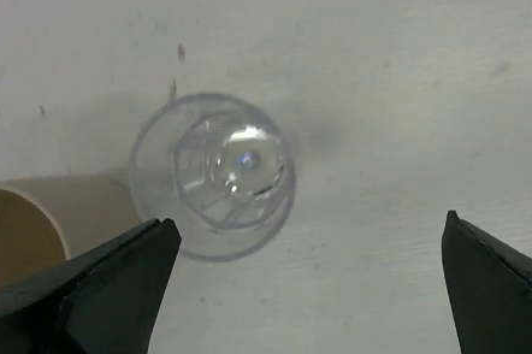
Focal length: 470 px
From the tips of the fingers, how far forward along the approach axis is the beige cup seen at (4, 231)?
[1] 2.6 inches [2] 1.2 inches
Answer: [1] 2.6 inches
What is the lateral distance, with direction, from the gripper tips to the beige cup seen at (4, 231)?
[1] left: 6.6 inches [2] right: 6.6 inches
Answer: [1] left: 6.6 inches
